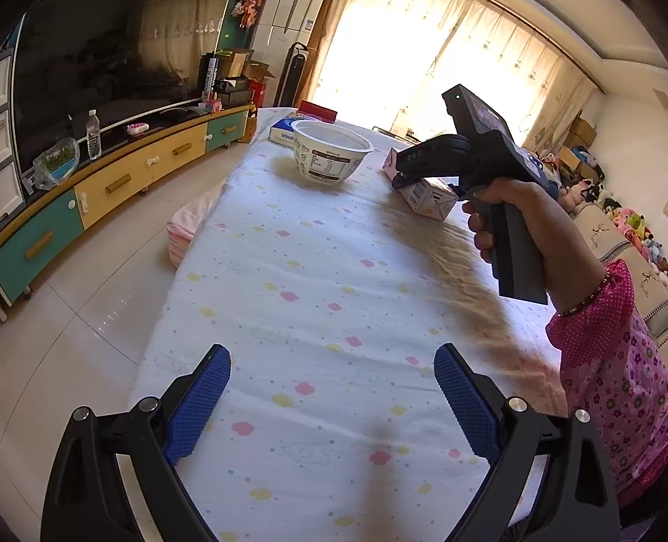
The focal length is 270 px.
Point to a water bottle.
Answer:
(94, 136)

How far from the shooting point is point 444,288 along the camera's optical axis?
0.21 metres

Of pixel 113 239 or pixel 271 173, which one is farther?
pixel 113 239

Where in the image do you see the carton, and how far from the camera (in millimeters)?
(426, 197), 275 millimeters

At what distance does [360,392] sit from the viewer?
132 millimetres

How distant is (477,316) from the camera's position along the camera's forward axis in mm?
205

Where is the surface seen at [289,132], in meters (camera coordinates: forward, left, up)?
(0.311, 0.057, 0.179)

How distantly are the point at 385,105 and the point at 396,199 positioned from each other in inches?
107.13

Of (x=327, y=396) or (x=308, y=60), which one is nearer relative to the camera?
(x=327, y=396)

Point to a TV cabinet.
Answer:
[113,186]

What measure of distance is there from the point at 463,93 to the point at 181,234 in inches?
37.45

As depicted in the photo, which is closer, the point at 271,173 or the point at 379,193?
the point at 271,173

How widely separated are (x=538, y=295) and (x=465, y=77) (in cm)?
292.4

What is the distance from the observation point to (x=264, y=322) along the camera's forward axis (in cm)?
14.5

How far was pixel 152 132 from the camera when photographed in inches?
40.82

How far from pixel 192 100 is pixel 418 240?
192.1 centimetres

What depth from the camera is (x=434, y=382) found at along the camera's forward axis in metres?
0.15

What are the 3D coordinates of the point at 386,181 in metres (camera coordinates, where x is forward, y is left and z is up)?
(0.336, -0.069, 0.118)

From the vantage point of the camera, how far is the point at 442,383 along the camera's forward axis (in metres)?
0.10

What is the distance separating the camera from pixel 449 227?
1.002 feet
